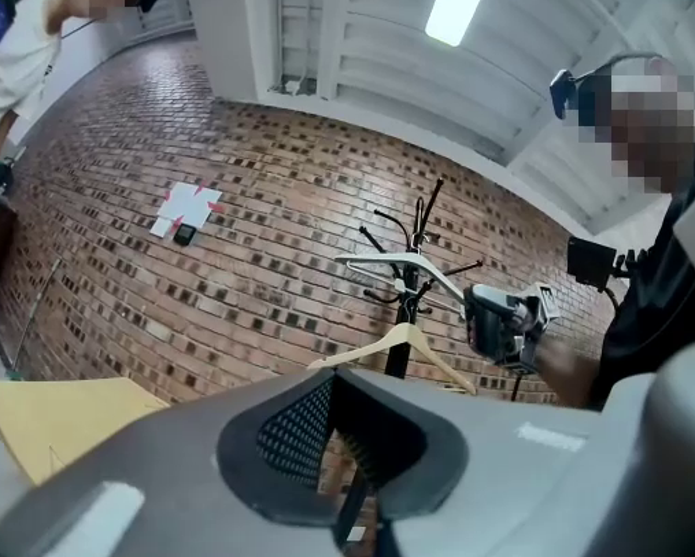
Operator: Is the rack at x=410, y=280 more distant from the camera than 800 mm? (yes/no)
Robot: No.
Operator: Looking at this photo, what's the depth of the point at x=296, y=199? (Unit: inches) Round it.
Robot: ~35 in.
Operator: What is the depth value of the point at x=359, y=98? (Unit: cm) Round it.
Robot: ~130 cm.
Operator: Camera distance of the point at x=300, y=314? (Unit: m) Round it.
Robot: ~0.77 m.
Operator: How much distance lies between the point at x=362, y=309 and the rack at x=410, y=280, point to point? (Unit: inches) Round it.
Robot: ~11 in.
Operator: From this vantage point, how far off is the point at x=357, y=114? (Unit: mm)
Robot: ~1172 mm.
